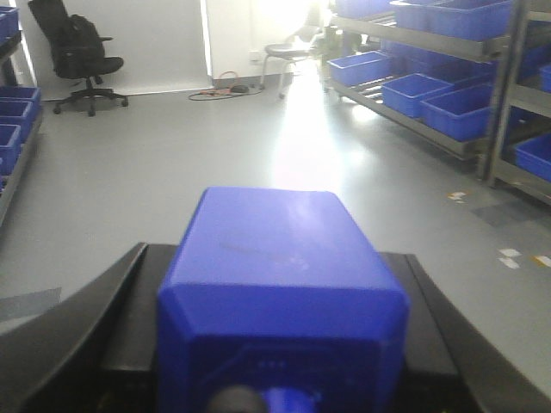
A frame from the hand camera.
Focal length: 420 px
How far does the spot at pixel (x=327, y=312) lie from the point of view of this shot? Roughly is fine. The spot at pixel (x=327, y=312) sits about 7 centimeters away.
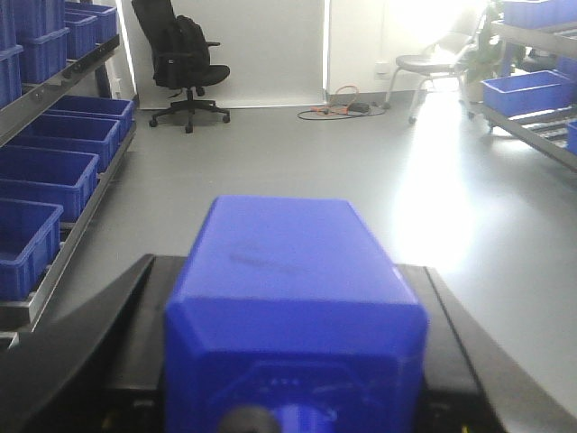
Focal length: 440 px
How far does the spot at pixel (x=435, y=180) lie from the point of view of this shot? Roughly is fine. The spot at pixel (x=435, y=180) sits about 250 centimeters away.
